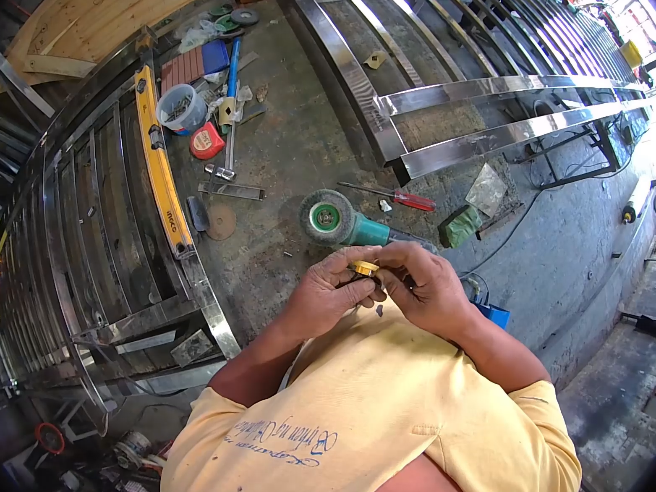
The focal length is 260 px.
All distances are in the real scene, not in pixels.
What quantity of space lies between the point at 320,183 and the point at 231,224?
222 millimetres

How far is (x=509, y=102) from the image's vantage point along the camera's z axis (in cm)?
118.7

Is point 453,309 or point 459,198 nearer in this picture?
point 453,309

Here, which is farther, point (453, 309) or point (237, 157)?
point (237, 157)

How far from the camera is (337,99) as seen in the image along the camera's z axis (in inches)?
21.62

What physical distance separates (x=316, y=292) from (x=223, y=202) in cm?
38.3

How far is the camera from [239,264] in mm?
556

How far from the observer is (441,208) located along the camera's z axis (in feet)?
1.814

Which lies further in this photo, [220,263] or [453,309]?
[220,263]

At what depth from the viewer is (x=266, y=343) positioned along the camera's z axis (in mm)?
303

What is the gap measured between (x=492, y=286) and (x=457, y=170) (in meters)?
1.075

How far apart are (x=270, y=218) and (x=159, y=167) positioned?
29.2cm

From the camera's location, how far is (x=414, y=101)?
46.6cm

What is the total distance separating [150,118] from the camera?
1.561ft

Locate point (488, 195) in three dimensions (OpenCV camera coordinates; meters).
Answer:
(0.399, -0.122, 0.546)

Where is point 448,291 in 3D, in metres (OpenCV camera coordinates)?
(0.127, 0.049, 0.248)

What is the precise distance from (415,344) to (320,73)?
0.624 metres

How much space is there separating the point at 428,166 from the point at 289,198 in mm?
301

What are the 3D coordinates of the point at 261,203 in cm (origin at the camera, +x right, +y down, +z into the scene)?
(-14.8, -9.3, 55.5)

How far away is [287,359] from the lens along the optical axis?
33.3 cm

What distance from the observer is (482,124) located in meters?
0.544
